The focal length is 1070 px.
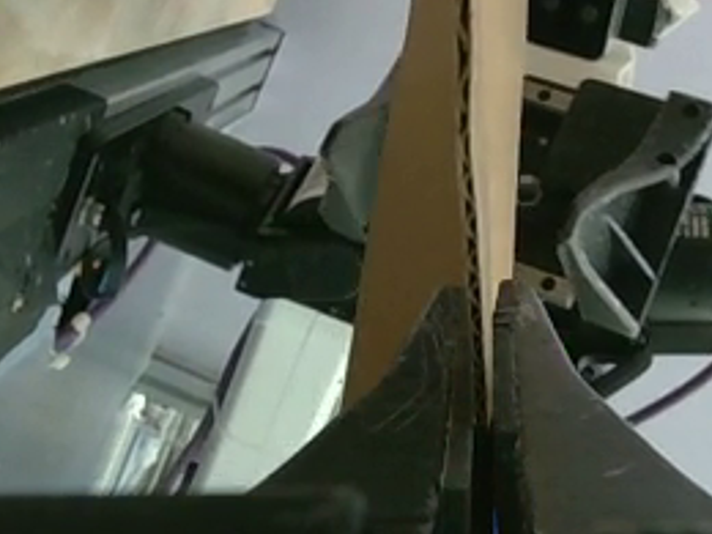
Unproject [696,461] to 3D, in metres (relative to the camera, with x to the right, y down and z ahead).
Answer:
(0.288, 0.164, 0.895)

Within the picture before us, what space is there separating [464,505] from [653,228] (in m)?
0.340

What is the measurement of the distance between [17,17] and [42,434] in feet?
1.142

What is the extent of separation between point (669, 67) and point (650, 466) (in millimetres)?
758

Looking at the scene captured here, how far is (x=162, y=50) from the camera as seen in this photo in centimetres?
53.2

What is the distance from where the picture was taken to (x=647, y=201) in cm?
40.0

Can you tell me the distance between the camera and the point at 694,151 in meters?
0.401

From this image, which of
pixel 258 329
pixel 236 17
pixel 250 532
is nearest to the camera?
pixel 250 532

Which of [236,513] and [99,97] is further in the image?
[99,97]

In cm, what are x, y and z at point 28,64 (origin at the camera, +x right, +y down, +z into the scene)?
(-10.6, -6.6, 35.7)

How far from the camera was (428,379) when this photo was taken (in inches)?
4.14

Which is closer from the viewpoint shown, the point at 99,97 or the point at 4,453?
the point at 99,97

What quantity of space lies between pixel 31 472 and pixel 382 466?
599 mm

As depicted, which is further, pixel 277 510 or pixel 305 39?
pixel 305 39

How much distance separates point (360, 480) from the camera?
83mm

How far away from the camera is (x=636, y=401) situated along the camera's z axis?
883 mm

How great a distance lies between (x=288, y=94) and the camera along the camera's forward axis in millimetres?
853

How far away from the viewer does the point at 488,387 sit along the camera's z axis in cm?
10.4

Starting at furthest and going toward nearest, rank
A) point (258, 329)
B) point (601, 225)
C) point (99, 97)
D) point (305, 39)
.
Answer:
point (305, 39), point (258, 329), point (99, 97), point (601, 225)

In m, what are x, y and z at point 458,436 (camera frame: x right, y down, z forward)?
(0.009, 0.014, 0.091)

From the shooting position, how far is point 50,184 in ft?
1.418

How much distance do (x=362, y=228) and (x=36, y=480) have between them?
1.106 feet

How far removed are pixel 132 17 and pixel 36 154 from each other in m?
0.077
